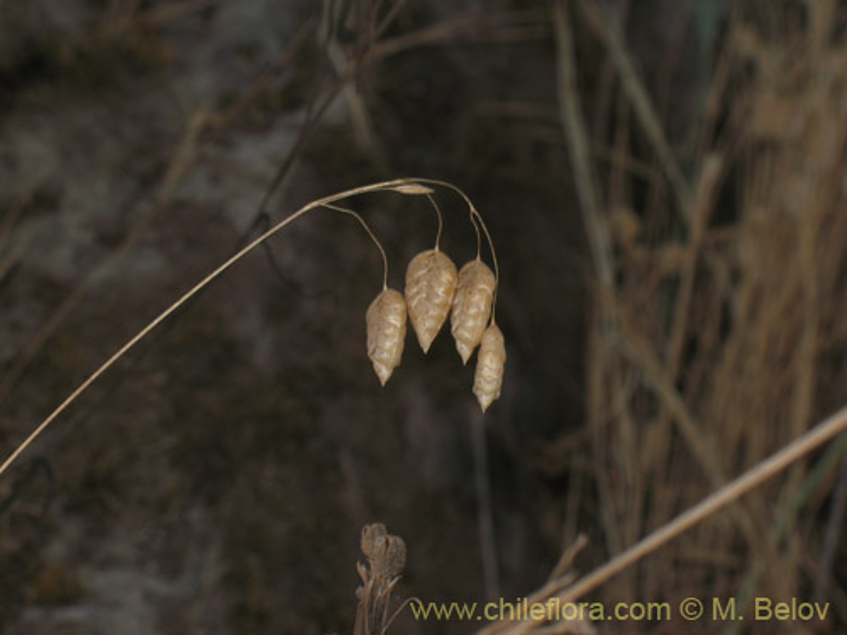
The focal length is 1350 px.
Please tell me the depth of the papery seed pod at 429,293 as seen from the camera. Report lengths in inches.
8.4
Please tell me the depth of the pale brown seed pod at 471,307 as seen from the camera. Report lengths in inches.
8.4
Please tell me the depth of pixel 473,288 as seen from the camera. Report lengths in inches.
8.4
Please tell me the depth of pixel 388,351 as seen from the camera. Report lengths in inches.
8.5
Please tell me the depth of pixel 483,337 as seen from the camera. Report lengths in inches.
8.5
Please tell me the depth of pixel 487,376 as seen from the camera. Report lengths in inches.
8.4
